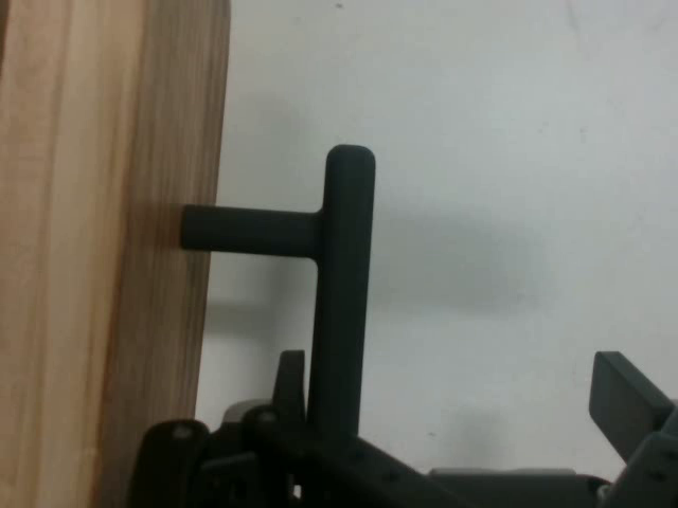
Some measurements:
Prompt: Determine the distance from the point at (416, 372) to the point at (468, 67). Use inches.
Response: approx 5 in

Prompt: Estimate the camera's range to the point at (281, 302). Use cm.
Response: Estimated at 26 cm.

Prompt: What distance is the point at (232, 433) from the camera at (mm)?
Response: It's roughly 131 mm from the lens.

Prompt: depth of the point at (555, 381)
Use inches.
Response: Depth: 10 in.

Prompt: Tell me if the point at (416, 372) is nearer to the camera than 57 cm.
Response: yes

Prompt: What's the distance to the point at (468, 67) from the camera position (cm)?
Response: The point at (468, 67) sits about 27 cm away.

